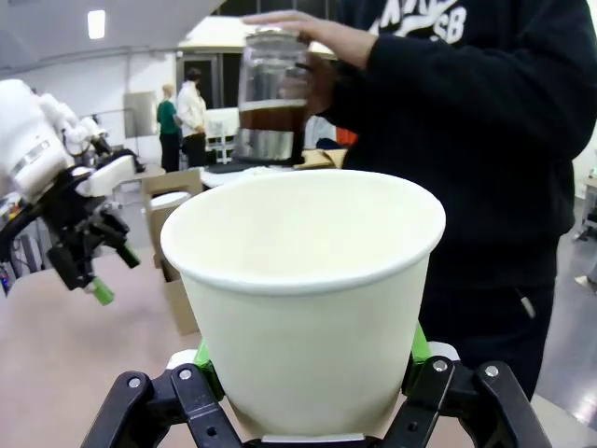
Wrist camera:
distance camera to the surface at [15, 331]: 0.44 m
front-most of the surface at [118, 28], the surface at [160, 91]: the surface at [118, 28]
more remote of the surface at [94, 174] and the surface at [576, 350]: the surface at [576, 350]
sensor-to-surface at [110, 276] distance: 0.65 m
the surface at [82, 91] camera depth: 4.72 m
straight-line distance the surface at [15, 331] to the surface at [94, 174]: 0.38 m
